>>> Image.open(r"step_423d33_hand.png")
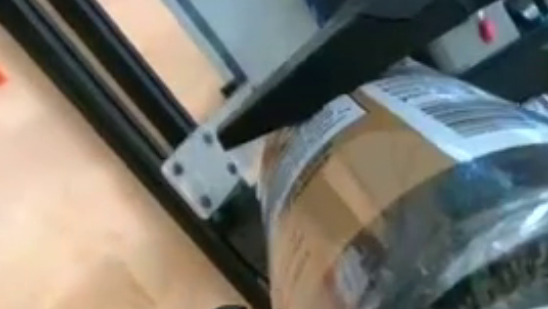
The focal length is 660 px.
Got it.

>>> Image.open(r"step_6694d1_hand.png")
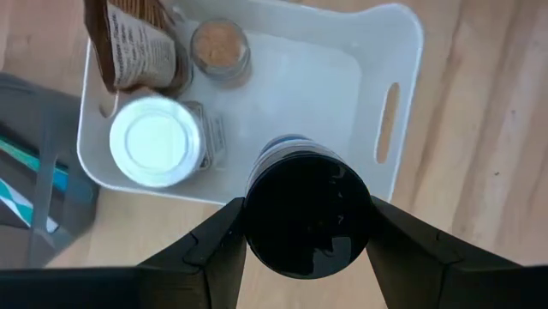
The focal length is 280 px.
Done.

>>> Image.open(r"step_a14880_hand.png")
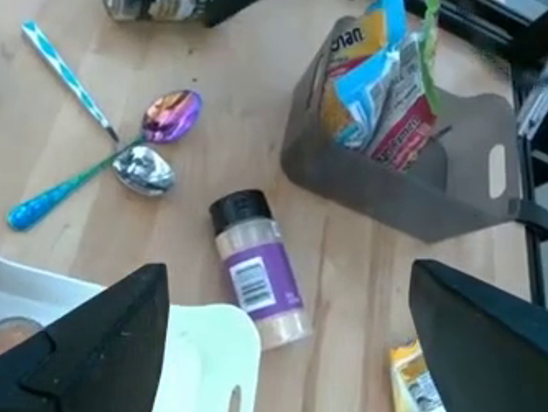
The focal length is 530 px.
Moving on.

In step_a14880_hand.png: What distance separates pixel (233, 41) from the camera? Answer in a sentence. It's 49.6 cm away.
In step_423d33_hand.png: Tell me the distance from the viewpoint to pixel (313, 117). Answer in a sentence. That's 13.5 cm.
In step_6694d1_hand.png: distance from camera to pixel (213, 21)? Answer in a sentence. Its depth is about 17.9 cm.
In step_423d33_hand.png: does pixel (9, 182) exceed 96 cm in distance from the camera no
